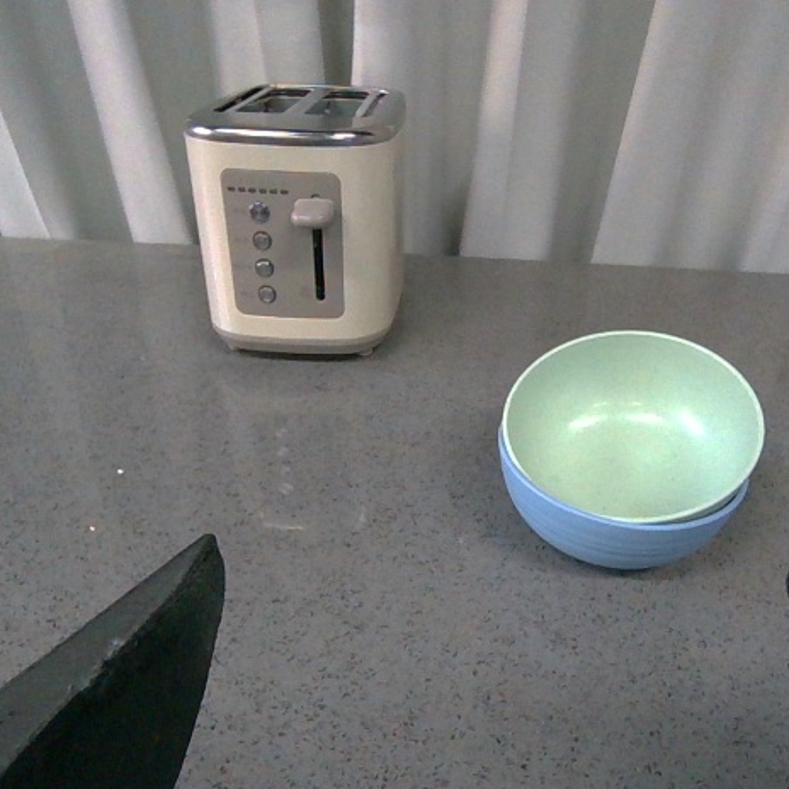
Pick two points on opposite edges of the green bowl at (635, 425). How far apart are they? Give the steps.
Real size ≈ 13.1 cm
Edges: (507, 400), (761, 451)
Size in pixels = √((761 - 507)² + (451 - 400)²) = 259 px
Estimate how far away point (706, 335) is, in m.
0.633
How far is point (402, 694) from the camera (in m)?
0.293
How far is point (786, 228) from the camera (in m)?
0.762
